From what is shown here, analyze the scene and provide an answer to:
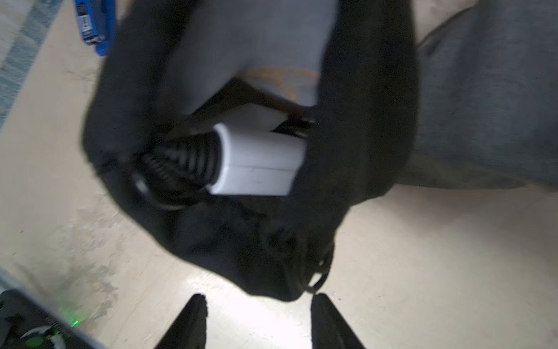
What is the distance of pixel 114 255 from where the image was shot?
29.6 centimetres

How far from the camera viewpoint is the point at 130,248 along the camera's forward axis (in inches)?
11.62

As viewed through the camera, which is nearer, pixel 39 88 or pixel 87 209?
pixel 87 209

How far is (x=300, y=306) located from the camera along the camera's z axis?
0.878ft

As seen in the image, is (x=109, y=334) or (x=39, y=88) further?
(x=39, y=88)

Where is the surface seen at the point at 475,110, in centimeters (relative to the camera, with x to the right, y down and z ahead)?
(15.6, -4.8, 20.6)

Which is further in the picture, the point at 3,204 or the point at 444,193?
the point at 3,204

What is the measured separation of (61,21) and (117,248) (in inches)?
13.82

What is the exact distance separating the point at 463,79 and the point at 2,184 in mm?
592

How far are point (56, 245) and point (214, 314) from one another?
0.792 feet

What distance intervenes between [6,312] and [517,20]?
63.7 cm

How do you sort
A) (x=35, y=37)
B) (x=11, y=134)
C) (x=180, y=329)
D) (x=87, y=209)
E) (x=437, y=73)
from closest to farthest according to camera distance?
(x=180, y=329) < (x=437, y=73) < (x=87, y=209) < (x=11, y=134) < (x=35, y=37)

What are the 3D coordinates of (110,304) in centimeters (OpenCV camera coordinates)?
(-21.5, 15.4, 28.8)

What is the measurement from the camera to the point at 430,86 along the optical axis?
0.232 metres

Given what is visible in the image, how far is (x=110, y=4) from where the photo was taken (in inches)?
13.38

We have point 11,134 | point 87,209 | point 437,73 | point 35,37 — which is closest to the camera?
point 437,73

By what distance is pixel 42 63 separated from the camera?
0.350 meters

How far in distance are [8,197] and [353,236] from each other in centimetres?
48.8

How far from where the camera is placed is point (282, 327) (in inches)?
10.50

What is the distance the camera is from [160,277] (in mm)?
286

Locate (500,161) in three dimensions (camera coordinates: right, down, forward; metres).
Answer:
(0.162, -0.009, 0.192)

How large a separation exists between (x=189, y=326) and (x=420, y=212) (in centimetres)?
26.4

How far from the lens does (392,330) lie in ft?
0.844
